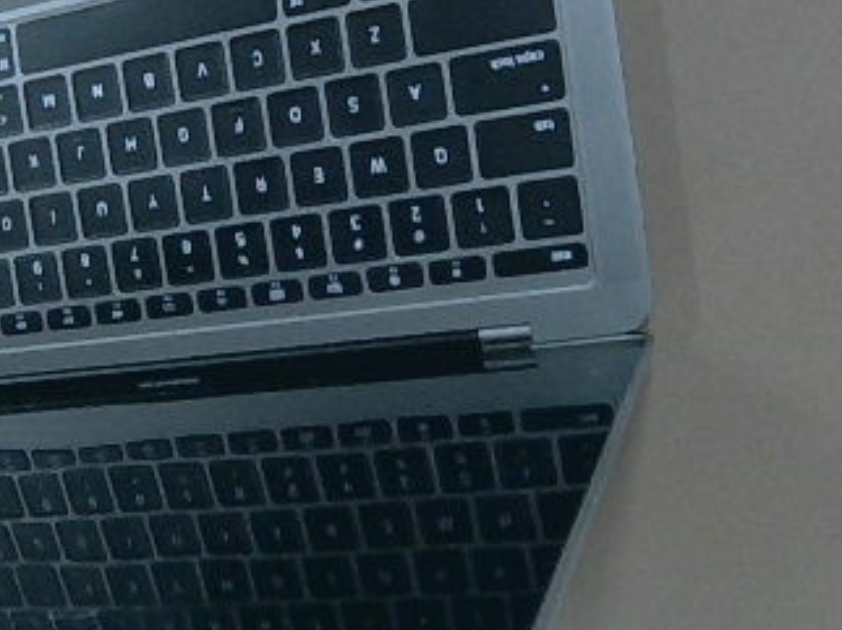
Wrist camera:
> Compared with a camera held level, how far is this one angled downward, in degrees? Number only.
71
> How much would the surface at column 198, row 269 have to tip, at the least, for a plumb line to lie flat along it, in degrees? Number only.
89
